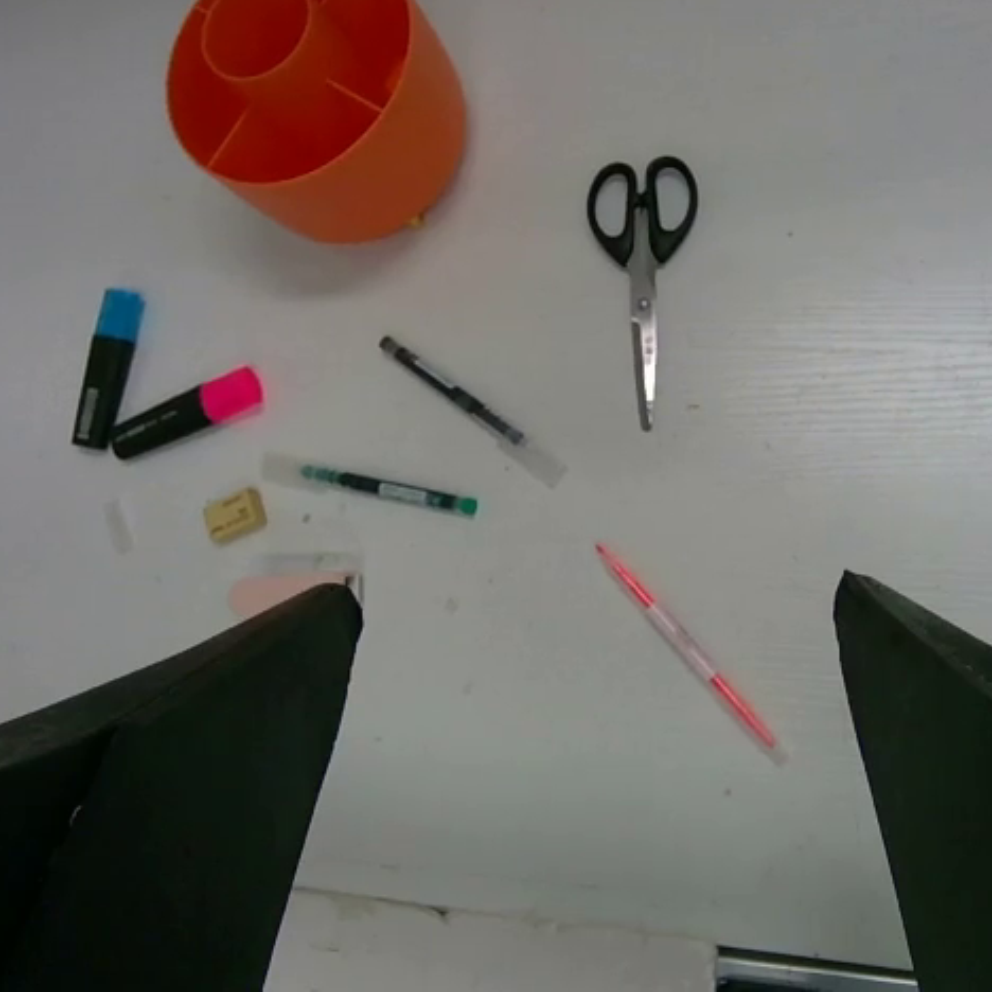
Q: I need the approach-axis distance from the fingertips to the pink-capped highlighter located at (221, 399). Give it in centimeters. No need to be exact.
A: 29 centimeters
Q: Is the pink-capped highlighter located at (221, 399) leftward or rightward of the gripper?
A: Left
